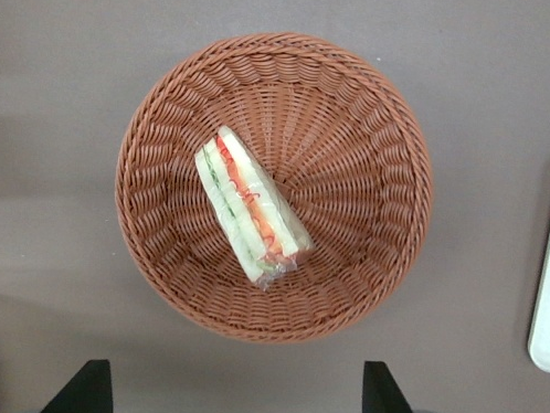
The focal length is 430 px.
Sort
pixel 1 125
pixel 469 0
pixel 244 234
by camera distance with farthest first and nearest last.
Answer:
pixel 1 125
pixel 469 0
pixel 244 234

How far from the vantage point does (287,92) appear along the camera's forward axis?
1.363ft

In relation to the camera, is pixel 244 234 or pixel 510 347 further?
pixel 510 347

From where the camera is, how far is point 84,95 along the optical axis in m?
0.434

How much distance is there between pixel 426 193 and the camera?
39.0 centimetres

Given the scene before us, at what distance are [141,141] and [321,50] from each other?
0.583 ft

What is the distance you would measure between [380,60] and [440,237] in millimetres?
195

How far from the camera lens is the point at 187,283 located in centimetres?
44.1

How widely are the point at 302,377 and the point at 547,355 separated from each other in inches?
11.24

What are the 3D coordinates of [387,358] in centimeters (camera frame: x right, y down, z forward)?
(13.2, 18.0, 49.6)

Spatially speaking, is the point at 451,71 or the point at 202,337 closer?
the point at 451,71

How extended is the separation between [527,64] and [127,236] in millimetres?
418

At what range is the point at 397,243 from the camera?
1.357 feet

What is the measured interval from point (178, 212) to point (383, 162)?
0.215 meters

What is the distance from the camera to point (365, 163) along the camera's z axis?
0.429m

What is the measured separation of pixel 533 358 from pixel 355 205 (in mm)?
281

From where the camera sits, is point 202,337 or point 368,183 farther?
point 202,337

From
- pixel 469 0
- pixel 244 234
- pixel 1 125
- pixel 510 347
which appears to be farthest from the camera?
pixel 510 347

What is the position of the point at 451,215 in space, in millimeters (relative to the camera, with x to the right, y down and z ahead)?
(186, 10, 453)

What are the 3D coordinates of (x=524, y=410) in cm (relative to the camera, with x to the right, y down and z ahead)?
(30.4, 24.9, 50.9)

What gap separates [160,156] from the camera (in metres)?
0.421

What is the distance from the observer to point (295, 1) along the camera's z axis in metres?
0.410

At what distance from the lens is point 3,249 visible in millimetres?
475
